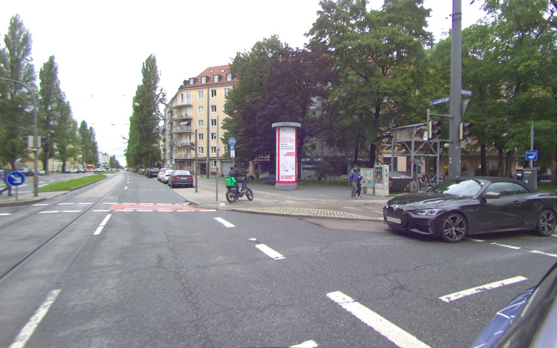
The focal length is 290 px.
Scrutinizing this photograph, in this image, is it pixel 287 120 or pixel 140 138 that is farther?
pixel 140 138

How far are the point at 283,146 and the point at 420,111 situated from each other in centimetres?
1063

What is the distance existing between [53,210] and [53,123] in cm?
8172

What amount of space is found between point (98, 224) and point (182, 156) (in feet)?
184

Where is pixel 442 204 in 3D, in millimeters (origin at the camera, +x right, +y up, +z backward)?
(3703, -720, -6362)

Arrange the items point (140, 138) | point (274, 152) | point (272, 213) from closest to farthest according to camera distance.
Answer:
point (272, 213), point (274, 152), point (140, 138)

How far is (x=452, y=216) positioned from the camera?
623 centimetres

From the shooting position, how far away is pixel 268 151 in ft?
85.5

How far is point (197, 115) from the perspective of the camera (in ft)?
196

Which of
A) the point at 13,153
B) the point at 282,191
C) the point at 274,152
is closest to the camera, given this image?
the point at 282,191

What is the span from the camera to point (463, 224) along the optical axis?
6359mm

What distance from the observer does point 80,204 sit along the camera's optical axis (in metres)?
11.2

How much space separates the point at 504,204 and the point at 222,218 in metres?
7.17

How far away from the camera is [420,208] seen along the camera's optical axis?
6.45m

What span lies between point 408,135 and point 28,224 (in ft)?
62.1

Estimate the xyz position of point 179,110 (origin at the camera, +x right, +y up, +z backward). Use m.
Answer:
(-20.23, 12.35, -61.24)

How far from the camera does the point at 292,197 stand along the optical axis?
14424mm

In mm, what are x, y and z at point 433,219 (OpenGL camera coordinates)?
(3397, -1017, -6172)

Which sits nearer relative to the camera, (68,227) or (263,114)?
(68,227)

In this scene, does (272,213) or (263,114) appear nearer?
(272,213)

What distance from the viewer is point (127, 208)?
33.8ft

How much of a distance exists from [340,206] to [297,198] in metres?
3.12

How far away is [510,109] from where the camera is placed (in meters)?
22.2
